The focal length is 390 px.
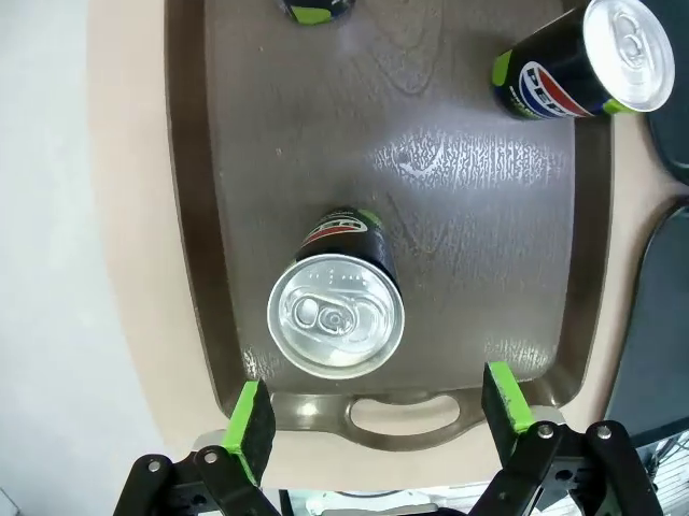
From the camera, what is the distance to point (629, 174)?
0.764 feet

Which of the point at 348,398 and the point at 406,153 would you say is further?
the point at 348,398

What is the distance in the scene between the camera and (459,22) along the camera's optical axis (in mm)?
211

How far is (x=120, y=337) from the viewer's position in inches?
11.89

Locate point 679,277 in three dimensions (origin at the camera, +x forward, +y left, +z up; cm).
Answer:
(25.2, -29.5, -1.3)

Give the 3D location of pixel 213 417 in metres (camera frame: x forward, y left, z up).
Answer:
(0.320, 0.117, -0.139)

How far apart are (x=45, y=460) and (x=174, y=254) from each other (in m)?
0.457

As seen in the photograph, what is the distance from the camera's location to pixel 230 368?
0.287 meters

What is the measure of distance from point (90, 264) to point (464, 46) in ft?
1.083

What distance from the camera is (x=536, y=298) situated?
0.865ft

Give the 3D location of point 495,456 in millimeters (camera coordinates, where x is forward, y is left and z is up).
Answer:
(317, -142, -182)

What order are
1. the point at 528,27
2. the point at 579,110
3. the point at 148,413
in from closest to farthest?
the point at 579,110
the point at 528,27
the point at 148,413

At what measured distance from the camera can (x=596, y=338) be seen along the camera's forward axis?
27.4cm

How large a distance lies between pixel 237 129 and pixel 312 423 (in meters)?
0.222

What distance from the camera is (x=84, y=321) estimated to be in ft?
0.991

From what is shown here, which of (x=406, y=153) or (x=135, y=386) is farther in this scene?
(x=135, y=386)

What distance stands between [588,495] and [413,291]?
0.196 m

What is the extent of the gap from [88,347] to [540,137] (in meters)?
0.417

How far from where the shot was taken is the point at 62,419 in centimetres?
35.6

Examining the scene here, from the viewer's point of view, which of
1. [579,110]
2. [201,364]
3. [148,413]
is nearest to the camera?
[579,110]

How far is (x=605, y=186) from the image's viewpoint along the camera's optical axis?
216 millimetres

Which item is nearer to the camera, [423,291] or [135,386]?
[423,291]

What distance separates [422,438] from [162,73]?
1.078 ft
